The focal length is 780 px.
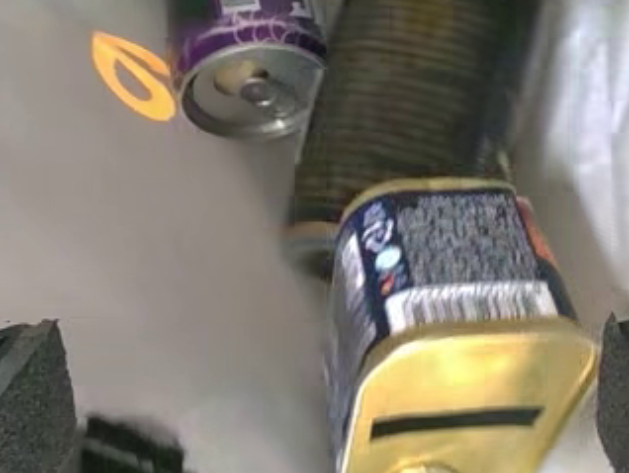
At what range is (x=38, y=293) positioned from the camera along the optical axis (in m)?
0.182

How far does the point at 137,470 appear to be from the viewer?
0.539 feet

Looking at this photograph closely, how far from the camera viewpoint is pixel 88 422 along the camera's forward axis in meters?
0.163

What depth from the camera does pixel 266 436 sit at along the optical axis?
0.638 feet

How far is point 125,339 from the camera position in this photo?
0.186 metres

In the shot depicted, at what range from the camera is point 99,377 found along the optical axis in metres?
0.174
